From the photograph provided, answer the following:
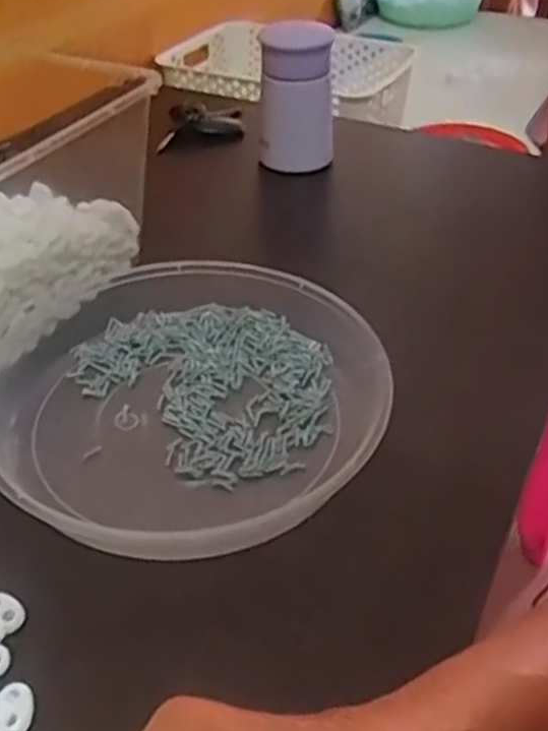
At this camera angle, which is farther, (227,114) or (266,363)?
(227,114)

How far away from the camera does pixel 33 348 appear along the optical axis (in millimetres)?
517

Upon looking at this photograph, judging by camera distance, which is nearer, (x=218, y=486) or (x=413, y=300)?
(x=218, y=486)

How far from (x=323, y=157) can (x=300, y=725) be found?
23.74 inches

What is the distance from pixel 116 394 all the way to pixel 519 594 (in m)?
0.977

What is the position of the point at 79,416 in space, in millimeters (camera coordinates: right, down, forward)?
(-119, 31, 472)

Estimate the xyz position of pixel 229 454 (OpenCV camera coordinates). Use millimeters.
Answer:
(-26, 51, 444)

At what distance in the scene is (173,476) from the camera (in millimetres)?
435

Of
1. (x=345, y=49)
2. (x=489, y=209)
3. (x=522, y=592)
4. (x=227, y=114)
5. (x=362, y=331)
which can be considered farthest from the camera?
(x=522, y=592)

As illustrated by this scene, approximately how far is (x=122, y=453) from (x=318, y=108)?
0.420 metres

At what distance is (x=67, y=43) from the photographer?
1.011m

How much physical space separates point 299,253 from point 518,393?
294 millimetres

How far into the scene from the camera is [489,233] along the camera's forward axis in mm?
800

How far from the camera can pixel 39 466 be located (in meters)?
0.444

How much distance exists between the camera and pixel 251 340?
522mm

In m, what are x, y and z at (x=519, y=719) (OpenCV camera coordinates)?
(0.079, 0.114, 0.256)

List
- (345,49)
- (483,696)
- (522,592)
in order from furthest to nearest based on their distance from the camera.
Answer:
1. (522,592)
2. (345,49)
3. (483,696)

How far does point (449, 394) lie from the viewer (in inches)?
34.31

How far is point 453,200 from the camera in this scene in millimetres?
785

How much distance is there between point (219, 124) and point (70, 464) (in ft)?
1.649

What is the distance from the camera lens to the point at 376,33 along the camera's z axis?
153.5cm

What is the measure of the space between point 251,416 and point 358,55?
2.553ft
